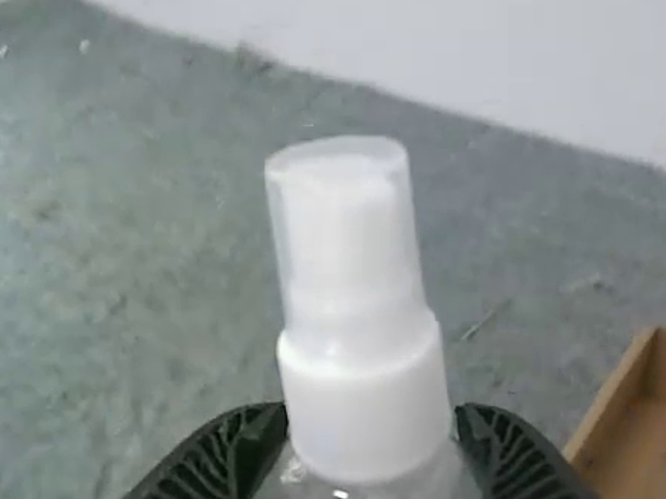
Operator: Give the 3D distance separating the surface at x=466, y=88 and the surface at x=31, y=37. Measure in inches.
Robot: 16.7
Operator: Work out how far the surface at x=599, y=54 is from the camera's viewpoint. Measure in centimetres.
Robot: 48.9
